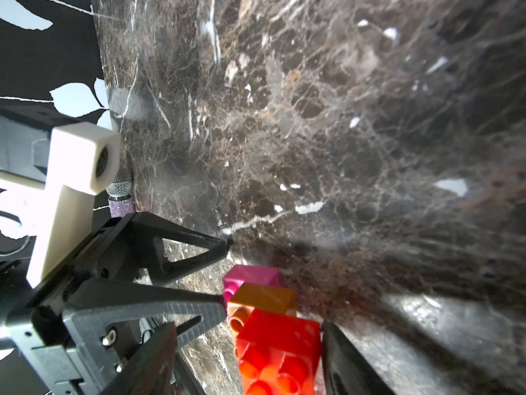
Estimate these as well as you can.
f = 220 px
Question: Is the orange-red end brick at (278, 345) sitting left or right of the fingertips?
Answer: Right

